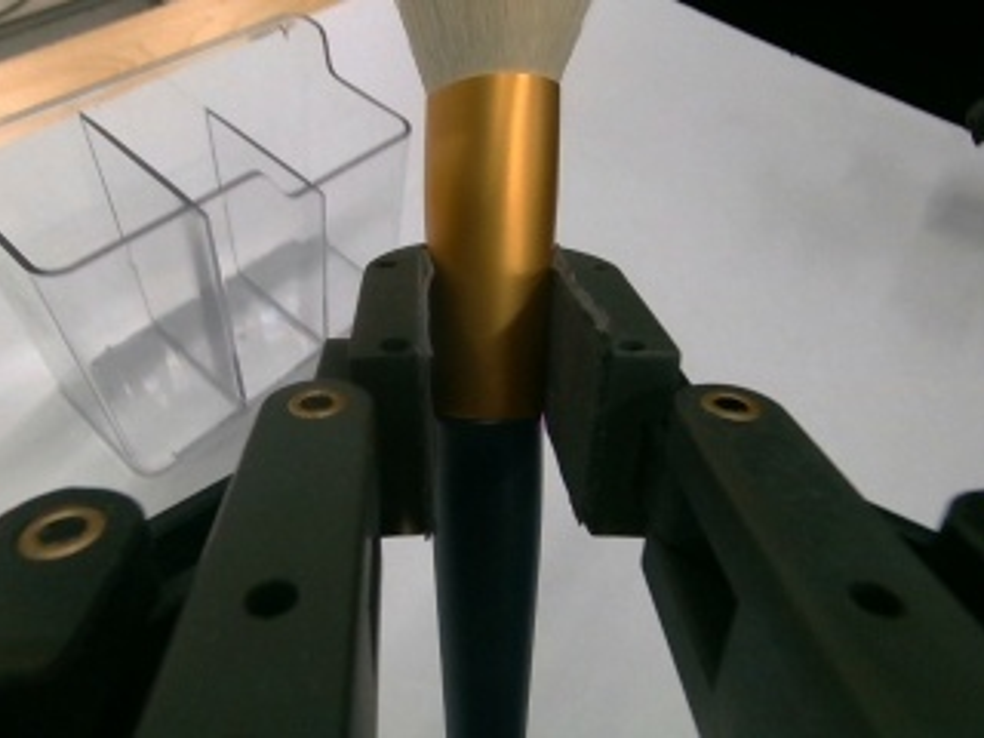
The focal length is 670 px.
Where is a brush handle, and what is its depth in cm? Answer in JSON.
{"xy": [487, 484], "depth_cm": 10.9}
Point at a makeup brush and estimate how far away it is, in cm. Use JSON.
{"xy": [490, 44], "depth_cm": 9.8}
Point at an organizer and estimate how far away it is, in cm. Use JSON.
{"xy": [173, 201], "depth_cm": 18.4}
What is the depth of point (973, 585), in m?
0.060
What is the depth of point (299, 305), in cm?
23.9
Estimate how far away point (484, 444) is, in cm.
10.8
